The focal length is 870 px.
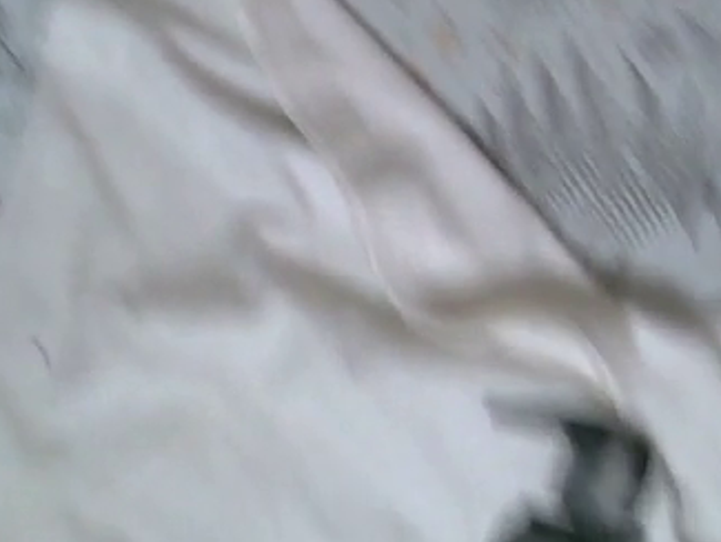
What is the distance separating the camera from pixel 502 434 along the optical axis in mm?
384

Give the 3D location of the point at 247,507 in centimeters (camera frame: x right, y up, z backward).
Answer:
(-4.4, -9.0, -34.3)

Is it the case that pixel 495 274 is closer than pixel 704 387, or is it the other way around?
pixel 495 274

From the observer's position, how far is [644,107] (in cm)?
40.7

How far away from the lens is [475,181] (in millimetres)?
373

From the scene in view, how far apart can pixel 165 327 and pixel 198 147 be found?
6.9 centimetres

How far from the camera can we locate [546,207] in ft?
1.27

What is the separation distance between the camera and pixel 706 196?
0.42m

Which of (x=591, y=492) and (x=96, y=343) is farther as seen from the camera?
(x=591, y=492)

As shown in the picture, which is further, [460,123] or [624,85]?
[624,85]

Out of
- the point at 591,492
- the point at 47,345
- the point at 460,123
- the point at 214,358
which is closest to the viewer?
the point at 47,345

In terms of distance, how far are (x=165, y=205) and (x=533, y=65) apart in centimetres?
17.6

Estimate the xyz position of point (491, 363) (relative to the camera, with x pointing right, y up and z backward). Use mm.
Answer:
(56, -39, -380)

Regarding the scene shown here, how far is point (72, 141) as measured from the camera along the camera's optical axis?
31.0 centimetres

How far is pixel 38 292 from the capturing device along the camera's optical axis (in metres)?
0.31

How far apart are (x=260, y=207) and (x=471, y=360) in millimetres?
114

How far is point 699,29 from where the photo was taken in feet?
1.37

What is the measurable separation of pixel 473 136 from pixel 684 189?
0.385 ft

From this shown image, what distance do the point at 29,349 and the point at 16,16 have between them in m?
0.12

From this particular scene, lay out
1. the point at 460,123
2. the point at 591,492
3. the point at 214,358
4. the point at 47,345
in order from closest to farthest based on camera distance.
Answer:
the point at 47,345 → the point at 214,358 → the point at 460,123 → the point at 591,492

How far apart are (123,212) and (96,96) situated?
0.144 ft

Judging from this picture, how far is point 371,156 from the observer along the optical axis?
0.35 m

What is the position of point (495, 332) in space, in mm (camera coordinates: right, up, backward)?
(58, -26, -380)
